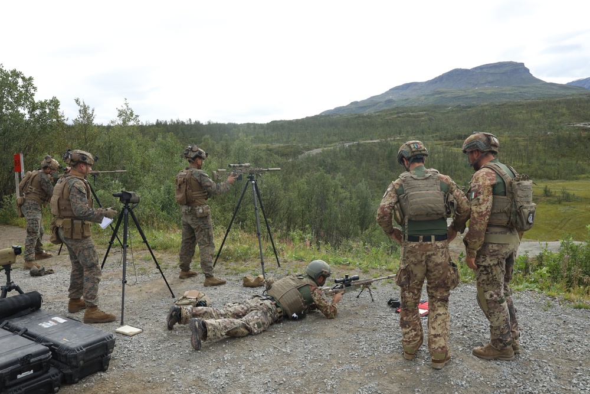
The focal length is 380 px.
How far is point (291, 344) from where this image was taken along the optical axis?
5082mm

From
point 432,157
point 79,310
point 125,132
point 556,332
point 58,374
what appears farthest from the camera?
point 432,157

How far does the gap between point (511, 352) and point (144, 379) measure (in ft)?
13.9

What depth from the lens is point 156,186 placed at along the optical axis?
17766 mm

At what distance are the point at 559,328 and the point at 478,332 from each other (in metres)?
1.24

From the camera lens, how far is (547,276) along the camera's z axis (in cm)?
779

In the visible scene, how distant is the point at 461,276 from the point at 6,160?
17.6 metres

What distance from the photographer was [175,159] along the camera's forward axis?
22625 mm

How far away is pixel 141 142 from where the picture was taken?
2761 centimetres

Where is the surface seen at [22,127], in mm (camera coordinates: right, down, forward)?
(-11493, -2907, 16203)

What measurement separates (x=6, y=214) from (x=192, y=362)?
14.4 m

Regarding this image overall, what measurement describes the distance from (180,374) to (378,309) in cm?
324

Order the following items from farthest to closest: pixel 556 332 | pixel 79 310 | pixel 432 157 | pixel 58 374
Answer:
pixel 432 157
pixel 79 310
pixel 556 332
pixel 58 374

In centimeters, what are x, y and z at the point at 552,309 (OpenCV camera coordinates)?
(410, 180, 613)

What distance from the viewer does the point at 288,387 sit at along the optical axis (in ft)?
13.5

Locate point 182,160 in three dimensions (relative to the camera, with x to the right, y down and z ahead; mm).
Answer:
(-6852, -2230, 23453)

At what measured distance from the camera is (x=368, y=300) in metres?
6.68

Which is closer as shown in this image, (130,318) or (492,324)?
(492,324)

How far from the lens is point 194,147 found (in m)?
7.51

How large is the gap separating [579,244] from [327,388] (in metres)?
8.10

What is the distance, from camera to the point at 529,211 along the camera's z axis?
13.8 ft

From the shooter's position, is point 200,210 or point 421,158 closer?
point 421,158

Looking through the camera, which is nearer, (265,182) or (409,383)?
(409,383)
